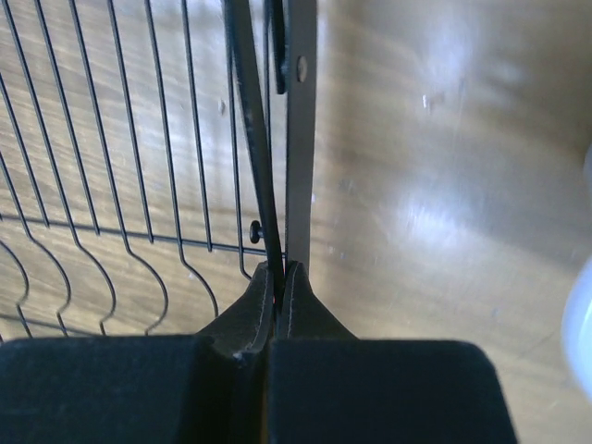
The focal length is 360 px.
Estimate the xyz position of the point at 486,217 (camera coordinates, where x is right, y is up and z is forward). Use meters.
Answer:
(0.094, 0.003, 0.181)

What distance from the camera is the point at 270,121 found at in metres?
0.182

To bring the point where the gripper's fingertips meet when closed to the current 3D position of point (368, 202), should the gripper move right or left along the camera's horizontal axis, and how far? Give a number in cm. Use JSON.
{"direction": "right", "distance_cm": 4.3}

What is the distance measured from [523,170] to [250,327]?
0.151 m

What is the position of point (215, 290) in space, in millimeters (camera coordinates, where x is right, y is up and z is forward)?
(-55, -45, 243)

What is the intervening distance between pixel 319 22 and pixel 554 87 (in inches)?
4.04

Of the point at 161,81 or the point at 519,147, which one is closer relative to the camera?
the point at 519,147

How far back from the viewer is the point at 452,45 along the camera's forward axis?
0.151m

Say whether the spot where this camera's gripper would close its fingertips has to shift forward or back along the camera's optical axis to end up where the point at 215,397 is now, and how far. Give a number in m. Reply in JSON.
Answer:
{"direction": "back", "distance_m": 0.103}

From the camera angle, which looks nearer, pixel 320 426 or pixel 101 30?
pixel 320 426

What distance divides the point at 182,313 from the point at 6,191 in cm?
14.6

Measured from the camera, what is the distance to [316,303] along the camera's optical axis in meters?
0.097

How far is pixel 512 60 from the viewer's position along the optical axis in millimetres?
148

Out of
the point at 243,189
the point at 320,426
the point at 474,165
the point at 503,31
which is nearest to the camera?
the point at 320,426

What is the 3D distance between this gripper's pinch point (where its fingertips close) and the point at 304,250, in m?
0.019

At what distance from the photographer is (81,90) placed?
0.198 m

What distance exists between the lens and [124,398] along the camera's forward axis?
0.098 feet

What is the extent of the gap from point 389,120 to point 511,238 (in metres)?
0.087

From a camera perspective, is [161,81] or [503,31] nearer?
[503,31]

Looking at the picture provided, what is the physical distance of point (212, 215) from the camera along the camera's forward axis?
21.6 cm

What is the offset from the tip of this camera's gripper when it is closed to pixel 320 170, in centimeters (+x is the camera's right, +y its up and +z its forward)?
(1.7, 4.7, 4.0)

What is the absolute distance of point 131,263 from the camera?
249 millimetres

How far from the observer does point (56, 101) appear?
0.672 feet

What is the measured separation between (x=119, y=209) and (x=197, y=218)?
0.054 m

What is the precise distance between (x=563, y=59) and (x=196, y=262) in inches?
8.49

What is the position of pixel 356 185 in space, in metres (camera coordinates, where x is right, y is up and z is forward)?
(0.030, 0.020, 0.188)

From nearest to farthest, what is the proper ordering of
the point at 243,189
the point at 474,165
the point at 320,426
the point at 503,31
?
the point at 320,426
the point at 503,31
the point at 474,165
the point at 243,189
